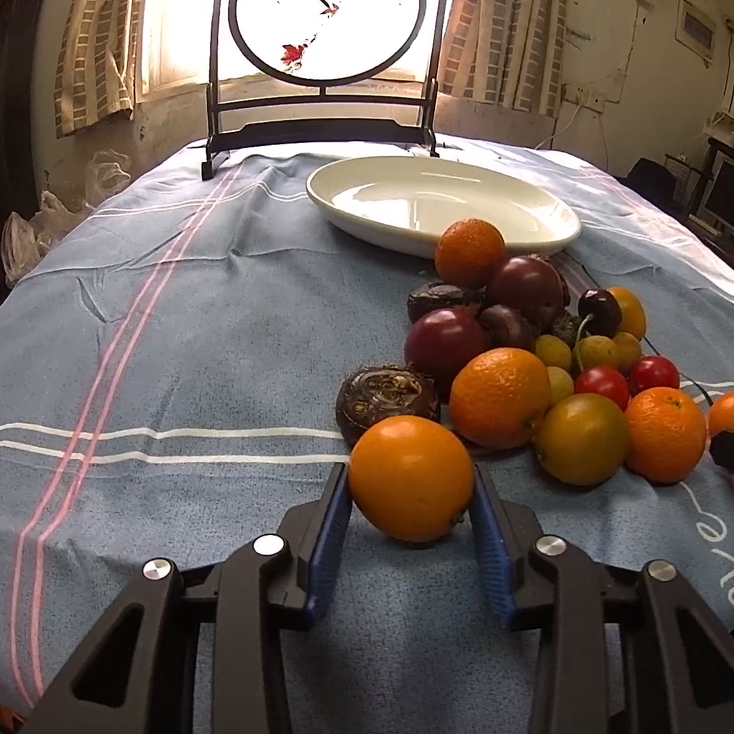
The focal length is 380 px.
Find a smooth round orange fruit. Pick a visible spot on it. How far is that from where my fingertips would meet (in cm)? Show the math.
Where the fingertips would meet: at (407, 479), depth ≈ 13.1 cm
Smooth round orange fruit: at (411, 488), depth ≈ 9.9 cm
Forward = object depth − fingertip depth = 9.9 − 13.1 = -3.2 cm
Right of the fingertips ≈ 0.1 cm
Down from the fingertips ≈ -0.6 cm
Straight-line distance = √(forward² + right² + down²) = √((-3.2)² + 0.1² + (-0.6)²) = 3.3 cm
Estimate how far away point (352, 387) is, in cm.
15.2
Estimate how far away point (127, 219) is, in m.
0.30
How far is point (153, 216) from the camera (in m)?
0.31
